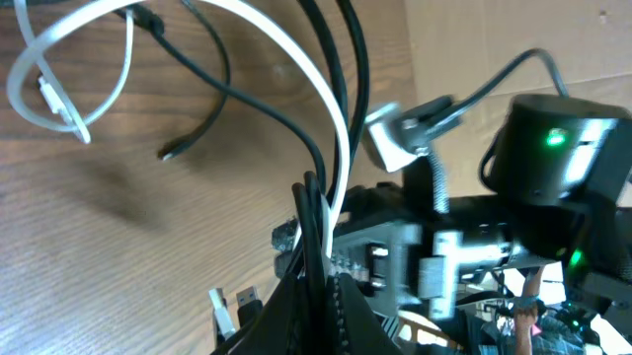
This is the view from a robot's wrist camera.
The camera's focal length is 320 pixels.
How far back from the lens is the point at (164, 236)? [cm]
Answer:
25.6 cm.
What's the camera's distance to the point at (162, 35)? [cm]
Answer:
25.9 cm.
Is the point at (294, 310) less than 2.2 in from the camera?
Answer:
No.
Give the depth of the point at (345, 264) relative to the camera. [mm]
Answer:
196 mm.
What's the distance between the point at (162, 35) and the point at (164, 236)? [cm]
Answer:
16.3 cm.
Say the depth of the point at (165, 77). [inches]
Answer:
10.3 in.
